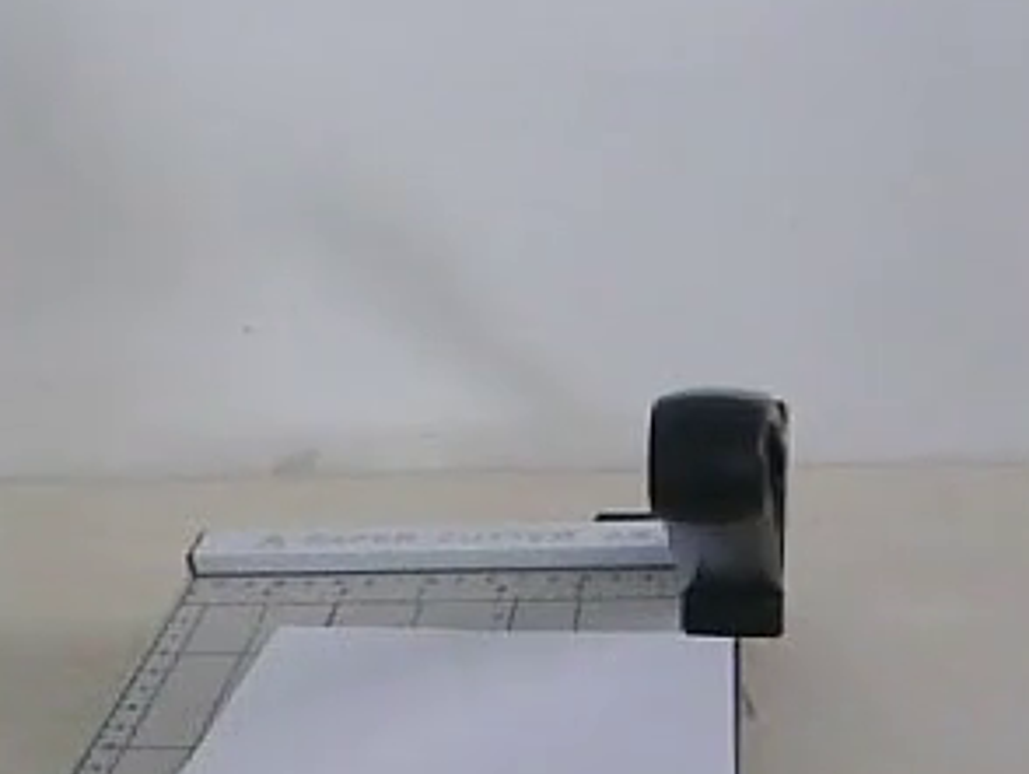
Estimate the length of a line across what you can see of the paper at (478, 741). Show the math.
True size ~ 14.4 cm
Endpoints: (205, 738), (734, 745)
Apparent size = sqrt((734 - 205)**2 + (745 - 738)**2) = 529 px
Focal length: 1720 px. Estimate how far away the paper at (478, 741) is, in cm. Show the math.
Distance from the camera = focal length * true size / apparent size = 1720 * 14.4 / 529 = 46.8 cm
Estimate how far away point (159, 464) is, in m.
0.737
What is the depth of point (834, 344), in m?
0.670
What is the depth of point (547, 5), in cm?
62.8
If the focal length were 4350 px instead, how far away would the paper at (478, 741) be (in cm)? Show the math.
Distance from the camera = focal length * true size / apparent size = 4350 * 14.4 / 529 = 118.4 cm
